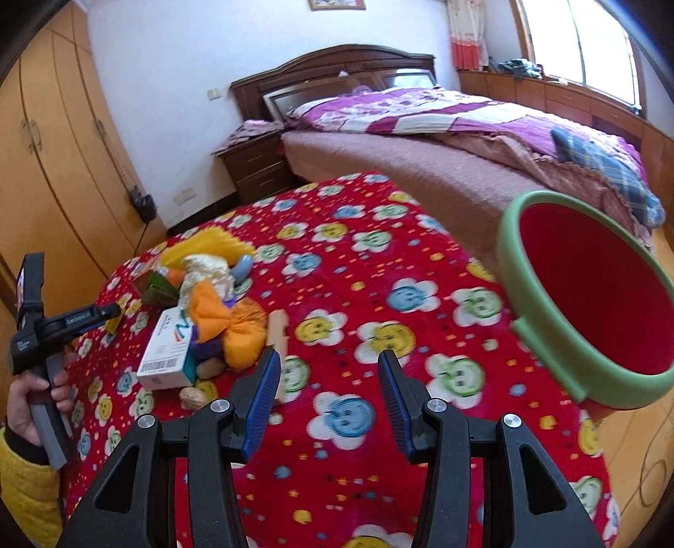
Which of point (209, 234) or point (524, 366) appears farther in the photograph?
point (209, 234)

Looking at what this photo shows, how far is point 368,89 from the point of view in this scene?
1717 mm

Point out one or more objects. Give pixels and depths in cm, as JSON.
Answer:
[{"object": "bed", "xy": [464, 139], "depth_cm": 66.4}]

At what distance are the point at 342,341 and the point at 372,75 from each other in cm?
248.4

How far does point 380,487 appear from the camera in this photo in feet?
0.344

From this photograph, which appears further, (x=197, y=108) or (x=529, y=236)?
(x=197, y=108)

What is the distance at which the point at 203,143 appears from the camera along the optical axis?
5.117ft

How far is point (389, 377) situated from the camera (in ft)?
0.311

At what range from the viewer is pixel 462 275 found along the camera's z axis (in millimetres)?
190

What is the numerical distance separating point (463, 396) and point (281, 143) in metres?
1.805

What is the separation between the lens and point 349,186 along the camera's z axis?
0.371 meters

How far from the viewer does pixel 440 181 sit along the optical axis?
0.610 m

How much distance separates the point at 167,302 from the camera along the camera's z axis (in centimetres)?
24.2

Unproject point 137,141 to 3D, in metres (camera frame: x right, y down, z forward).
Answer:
(-1.415, -1.072, 1.273)

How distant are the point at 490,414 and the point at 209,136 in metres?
2.128

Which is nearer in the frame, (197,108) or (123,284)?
(123,284)

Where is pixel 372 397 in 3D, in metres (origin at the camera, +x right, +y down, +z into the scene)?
(0.025, 0.065, 0.145)

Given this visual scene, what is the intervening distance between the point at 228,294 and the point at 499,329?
0.218 meters
